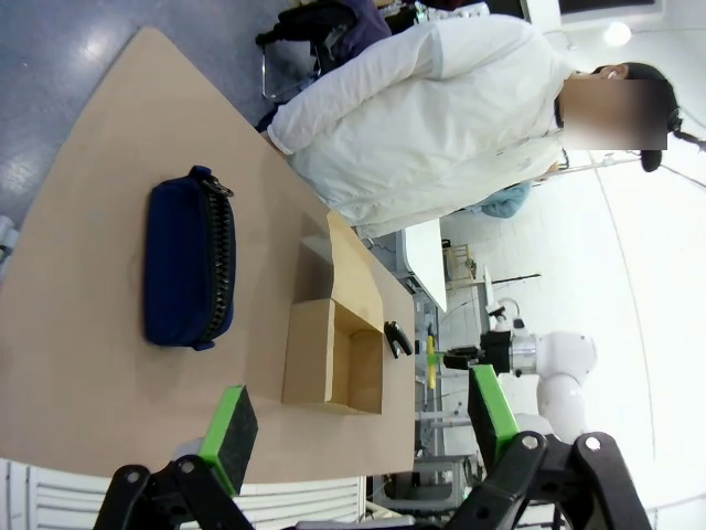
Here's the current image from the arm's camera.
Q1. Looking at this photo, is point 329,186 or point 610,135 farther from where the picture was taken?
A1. Point 329,186.

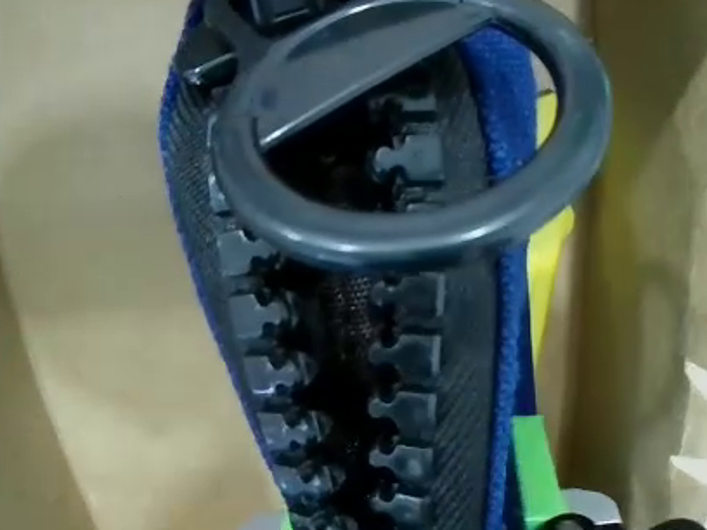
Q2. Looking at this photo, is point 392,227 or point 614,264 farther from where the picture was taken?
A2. Point 614,264.

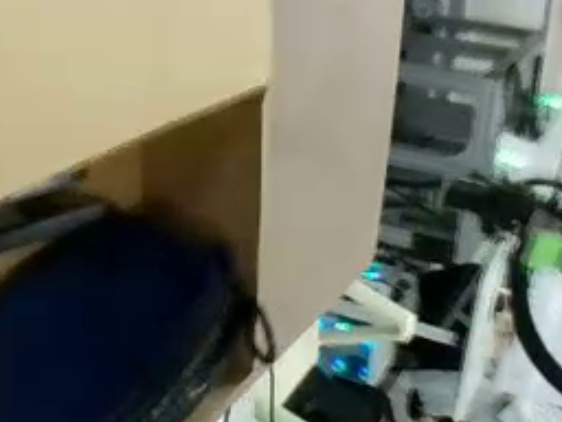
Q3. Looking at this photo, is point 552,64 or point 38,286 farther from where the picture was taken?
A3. Point 552,64.

